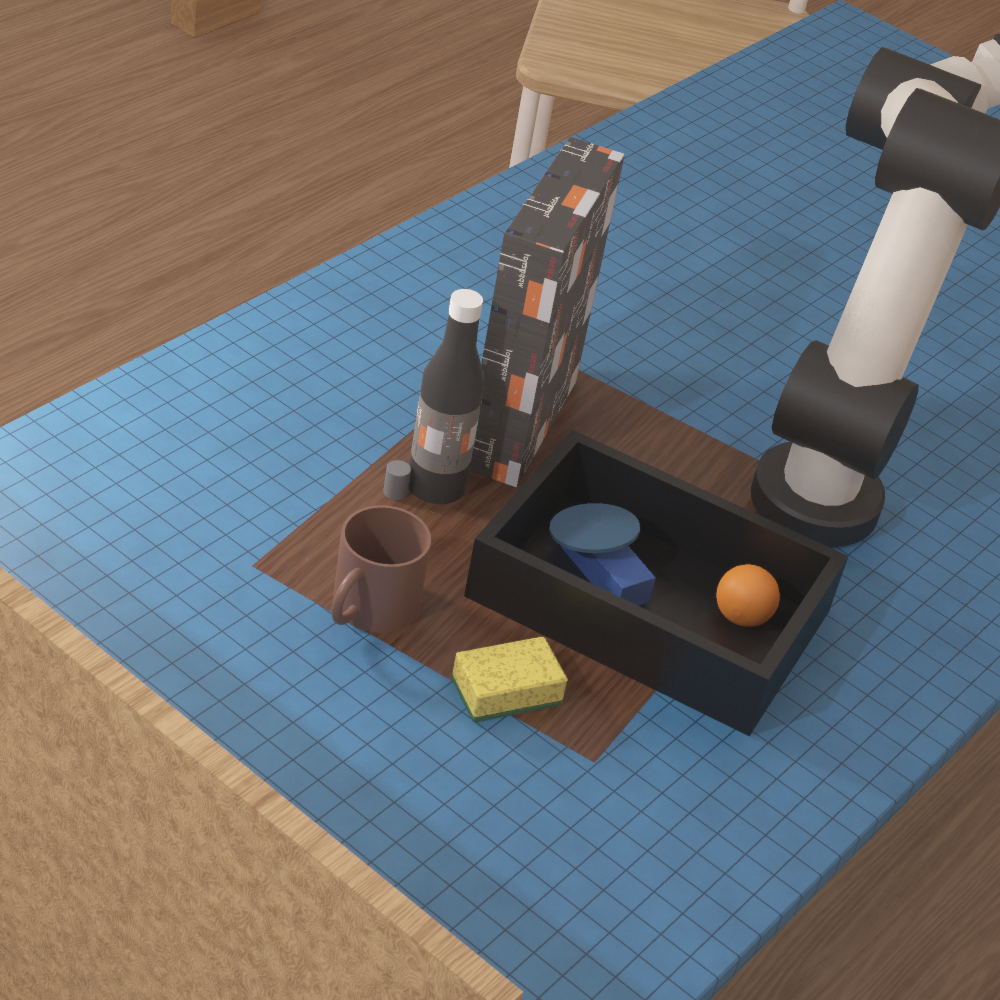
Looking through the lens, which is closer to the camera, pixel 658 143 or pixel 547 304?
pixel 547 304

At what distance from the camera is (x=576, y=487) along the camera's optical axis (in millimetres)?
2052

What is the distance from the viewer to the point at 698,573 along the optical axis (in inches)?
79.03

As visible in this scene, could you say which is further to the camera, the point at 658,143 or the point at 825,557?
the point at 658,143

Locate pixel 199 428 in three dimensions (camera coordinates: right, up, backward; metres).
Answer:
(-0.304, 0.072, -2.067)

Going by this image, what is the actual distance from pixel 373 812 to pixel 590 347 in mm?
720

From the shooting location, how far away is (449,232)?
2395mm

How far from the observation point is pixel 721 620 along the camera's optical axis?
1962mm

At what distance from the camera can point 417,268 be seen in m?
2.331

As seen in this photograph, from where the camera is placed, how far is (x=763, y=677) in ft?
5.935

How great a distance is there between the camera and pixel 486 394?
2010mm

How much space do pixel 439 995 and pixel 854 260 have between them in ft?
4.722

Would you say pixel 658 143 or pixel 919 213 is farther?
pixel 658 143

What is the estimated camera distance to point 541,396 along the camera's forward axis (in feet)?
6.659

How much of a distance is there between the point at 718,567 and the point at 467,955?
84.3 centimetres

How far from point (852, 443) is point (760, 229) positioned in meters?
0.580

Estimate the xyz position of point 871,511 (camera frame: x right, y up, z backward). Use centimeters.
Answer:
(37.5, -1.2, -206.7)
